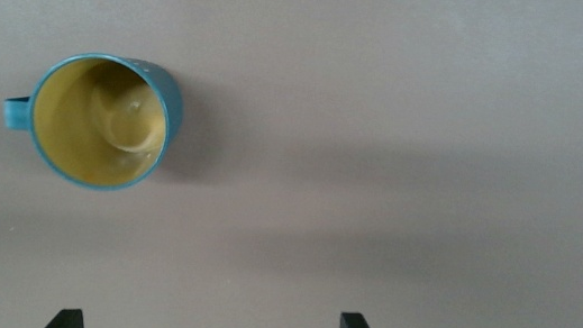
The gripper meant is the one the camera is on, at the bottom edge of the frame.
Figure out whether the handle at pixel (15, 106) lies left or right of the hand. left
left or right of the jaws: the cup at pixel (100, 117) left
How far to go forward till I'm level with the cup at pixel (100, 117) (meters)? 0.197 m
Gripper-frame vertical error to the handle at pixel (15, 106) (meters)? up: 0.083 m
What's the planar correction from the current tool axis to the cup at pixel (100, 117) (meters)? left: 0.103 m, then up: 0.075 m
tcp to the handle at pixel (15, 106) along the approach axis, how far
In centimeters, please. 11.8 cm
